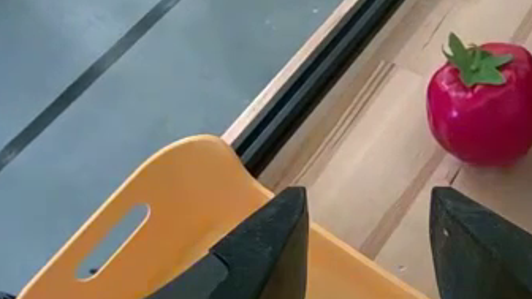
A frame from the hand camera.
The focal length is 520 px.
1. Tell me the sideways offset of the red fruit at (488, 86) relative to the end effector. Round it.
3 in right
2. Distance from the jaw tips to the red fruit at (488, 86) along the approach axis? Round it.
6 in
